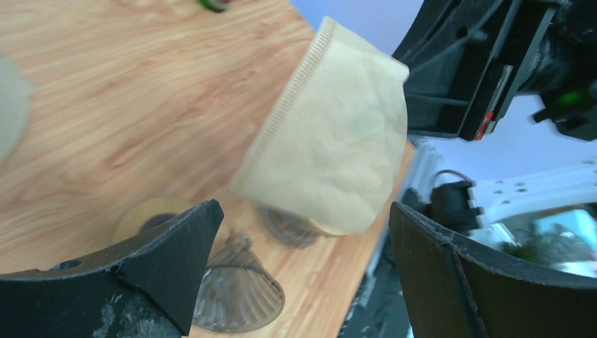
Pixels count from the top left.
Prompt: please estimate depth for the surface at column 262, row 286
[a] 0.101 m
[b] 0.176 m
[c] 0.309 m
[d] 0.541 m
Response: c

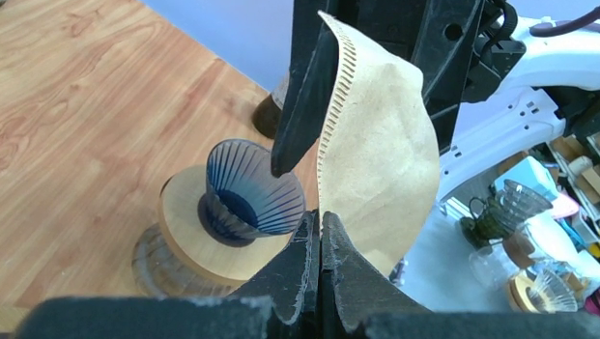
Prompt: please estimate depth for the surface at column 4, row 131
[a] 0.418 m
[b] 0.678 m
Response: a

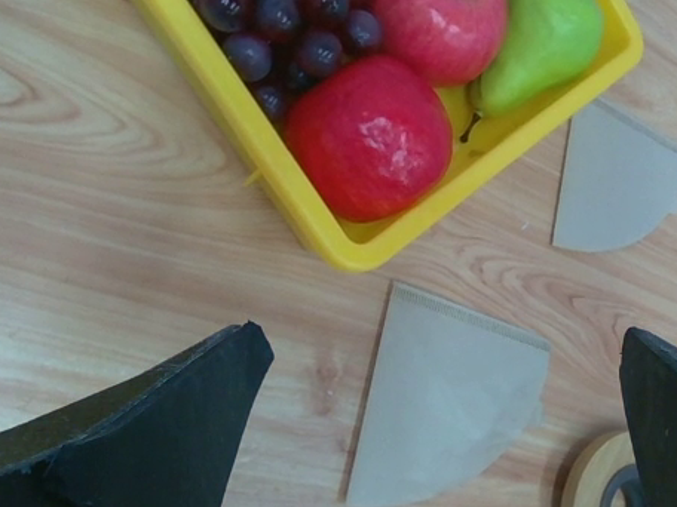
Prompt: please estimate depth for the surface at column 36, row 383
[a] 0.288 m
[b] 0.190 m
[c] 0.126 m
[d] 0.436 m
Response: a

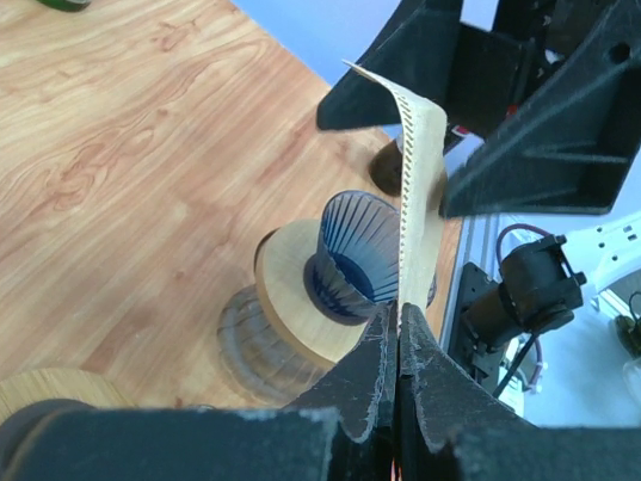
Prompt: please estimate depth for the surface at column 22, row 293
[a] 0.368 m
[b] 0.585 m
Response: a

